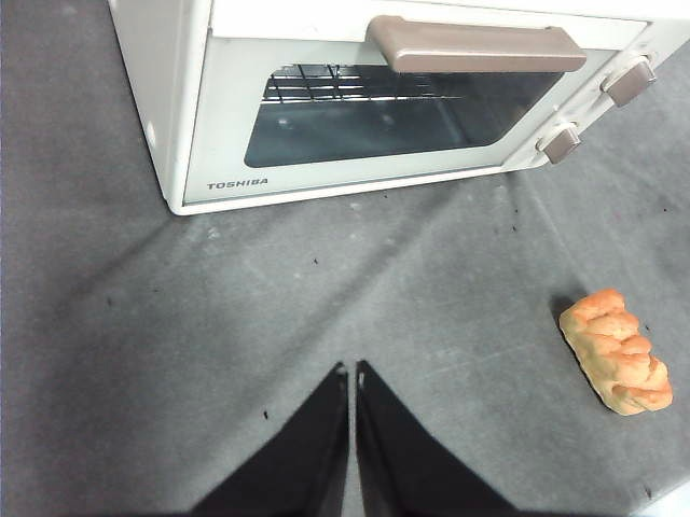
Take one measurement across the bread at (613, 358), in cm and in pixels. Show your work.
Actual size ≈ 5.6 cm
Edge pixels: (586, 375), (646, 339)
Size in the image = sqrt((646 - 586)^2 + (375 - 339)^2) = 70 px
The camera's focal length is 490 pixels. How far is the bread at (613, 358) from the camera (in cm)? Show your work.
Distance from the camera = focal length * actual size / size in the image = 490 * 5.6 / 70 = 39.2 cm
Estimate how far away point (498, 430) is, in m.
0.38
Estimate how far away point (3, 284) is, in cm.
29.5
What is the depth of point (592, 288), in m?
0.49
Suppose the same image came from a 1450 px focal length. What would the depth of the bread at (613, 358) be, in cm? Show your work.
Distance from the camera = focal length * actual size / size in the image = 1450 * 5.6 / 70 = 116.0 cm
